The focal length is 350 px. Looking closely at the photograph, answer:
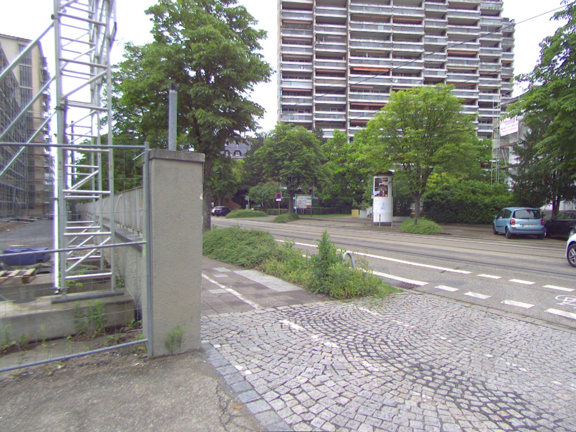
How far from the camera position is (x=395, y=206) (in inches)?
1377

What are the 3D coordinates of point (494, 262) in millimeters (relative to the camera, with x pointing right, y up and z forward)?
(5710, -1242, 9566)

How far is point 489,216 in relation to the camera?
25.5 metres

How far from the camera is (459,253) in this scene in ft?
36.9

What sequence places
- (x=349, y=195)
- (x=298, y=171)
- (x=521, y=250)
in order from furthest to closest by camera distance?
(x=349, y=195) > (x=298, y=171) > (x=521, y=250)

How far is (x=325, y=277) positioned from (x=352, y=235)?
38.0ft

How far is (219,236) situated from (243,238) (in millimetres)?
1020

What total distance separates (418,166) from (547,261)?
1640 cm

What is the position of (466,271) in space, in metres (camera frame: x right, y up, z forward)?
(4.45, -1.34, 8.65)

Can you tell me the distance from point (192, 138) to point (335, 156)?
122ft

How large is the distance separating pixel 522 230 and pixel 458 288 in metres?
13.3

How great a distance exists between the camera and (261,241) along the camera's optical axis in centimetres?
1084

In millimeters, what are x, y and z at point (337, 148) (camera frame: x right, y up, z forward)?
(6995, 9024, 49315)

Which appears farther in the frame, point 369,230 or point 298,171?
point 298,171

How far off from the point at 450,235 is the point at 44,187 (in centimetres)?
1854

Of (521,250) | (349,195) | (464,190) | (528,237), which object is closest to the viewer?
(521,250)

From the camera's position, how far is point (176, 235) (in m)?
3.52

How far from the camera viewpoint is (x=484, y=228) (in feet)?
75.6

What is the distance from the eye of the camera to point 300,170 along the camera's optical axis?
124 ft

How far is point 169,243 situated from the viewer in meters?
3.47

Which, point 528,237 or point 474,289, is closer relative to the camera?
point 474,289

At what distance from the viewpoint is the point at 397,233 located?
19480 mm

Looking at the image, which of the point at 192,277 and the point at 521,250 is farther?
the point at 521,250
